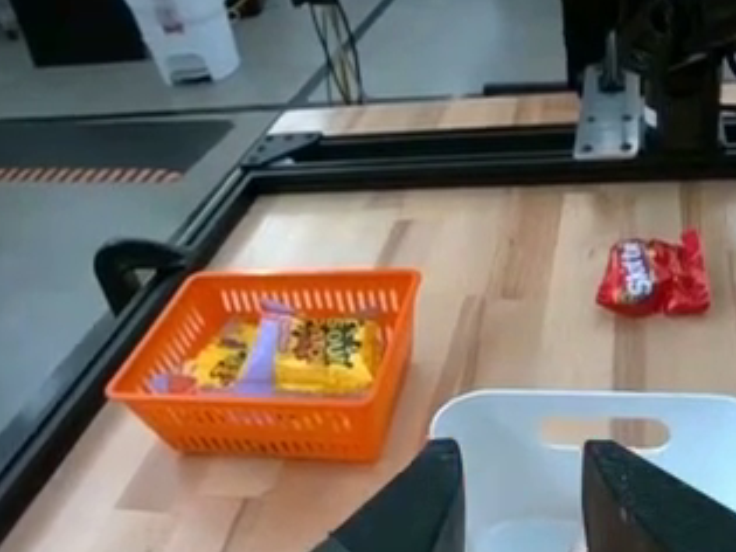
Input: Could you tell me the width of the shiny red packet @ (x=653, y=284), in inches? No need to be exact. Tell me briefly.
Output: Width-wise, the shiny red packet @ (x=653, y=284) comes in at 3 inches.
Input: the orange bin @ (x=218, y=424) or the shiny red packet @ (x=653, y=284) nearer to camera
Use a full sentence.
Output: Of the orange bin @ (x=218, y=424) and the shiny red packet @ (x=653, y=284), the shallower in depth is the orange bin.
